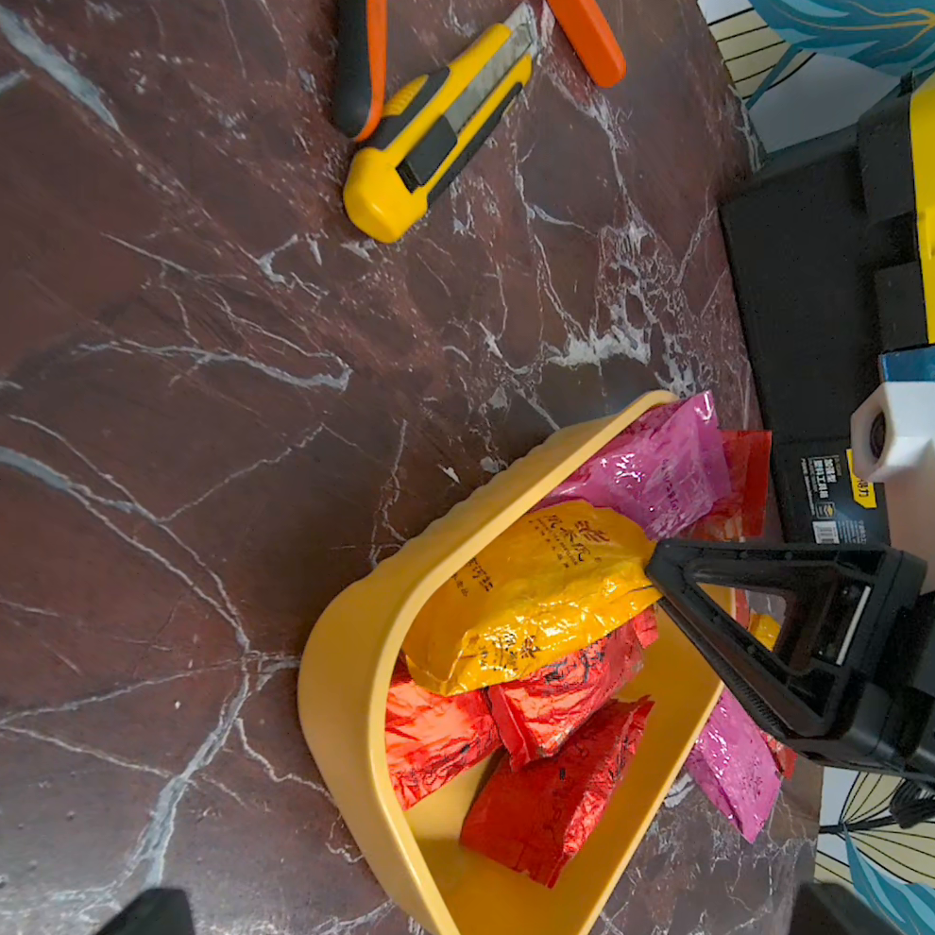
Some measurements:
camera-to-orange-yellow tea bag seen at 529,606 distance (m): 0.230
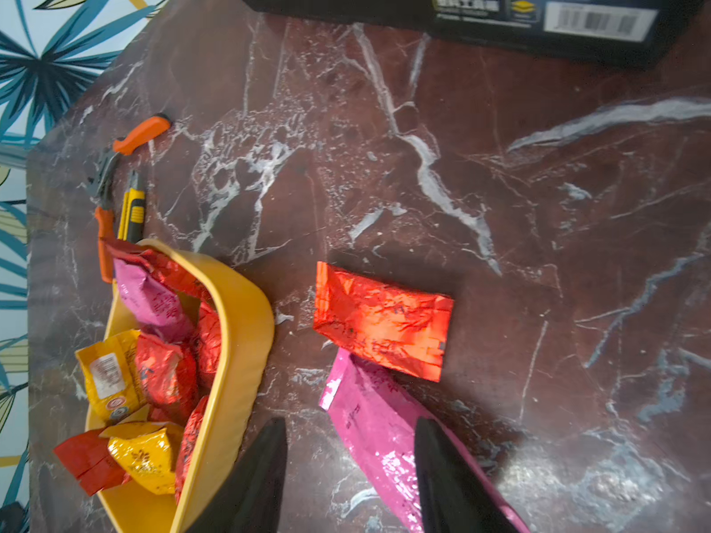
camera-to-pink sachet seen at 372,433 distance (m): 0.190
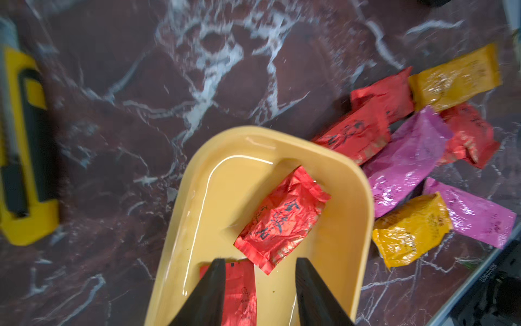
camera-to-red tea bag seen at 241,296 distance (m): 0.174
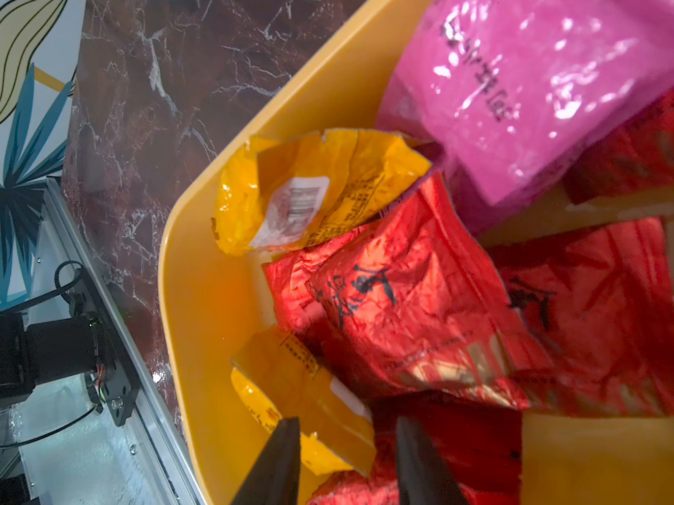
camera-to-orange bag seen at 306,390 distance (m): 0.114
